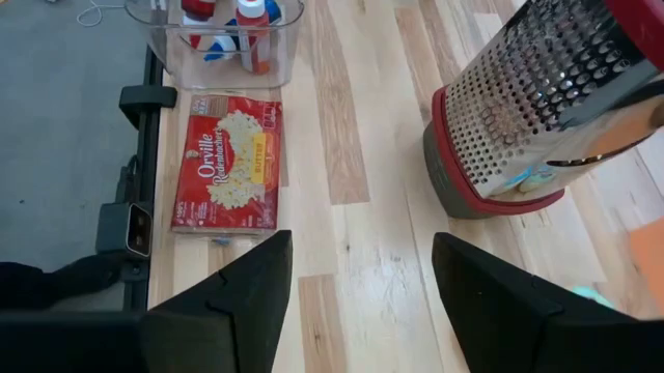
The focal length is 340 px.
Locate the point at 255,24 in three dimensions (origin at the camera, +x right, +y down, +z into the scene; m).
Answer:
(-0.084, -0.180, 0.369)

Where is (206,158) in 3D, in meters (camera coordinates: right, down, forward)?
(-0.136, -0.033, 0.365)

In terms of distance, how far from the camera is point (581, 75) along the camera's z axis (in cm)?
21.0

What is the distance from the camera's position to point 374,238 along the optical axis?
1.225 feet

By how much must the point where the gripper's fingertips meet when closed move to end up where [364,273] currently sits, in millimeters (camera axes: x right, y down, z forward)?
(23, 71, 249)

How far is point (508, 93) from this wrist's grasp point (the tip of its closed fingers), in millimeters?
223

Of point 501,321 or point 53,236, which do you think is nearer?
point 501,321

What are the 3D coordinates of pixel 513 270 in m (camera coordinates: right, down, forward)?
(0.041, 0.019, 0.077)

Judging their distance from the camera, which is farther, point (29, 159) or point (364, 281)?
point (29, 159)

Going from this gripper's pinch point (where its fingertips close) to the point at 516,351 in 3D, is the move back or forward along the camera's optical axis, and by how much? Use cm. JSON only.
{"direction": "back", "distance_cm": 4.3}

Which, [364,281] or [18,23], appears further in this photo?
[18,23]

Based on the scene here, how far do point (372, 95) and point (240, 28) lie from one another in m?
0.191

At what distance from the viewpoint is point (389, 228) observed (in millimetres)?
380

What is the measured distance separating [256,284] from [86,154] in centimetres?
147.1

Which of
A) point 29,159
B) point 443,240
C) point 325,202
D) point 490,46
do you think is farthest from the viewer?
point 29,159

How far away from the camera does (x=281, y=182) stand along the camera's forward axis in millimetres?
383

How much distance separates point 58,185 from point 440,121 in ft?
4.447

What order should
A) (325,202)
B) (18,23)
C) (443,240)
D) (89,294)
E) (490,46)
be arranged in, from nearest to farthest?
(443,240)
(490,46)
(325,202)
(89,294)
(18,23)

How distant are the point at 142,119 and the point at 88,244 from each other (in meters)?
0.977

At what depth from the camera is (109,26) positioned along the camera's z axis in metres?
1.464

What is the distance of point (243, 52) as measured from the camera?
35.7 centimetres

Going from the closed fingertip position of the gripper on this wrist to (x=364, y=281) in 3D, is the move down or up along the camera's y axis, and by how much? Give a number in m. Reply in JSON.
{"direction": "down", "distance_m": 0.079}

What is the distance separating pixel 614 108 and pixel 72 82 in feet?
5.580

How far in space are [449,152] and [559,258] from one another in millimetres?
199

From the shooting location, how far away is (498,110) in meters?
0.278

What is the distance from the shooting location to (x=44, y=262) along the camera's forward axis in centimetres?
107.6

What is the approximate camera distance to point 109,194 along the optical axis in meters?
1.191
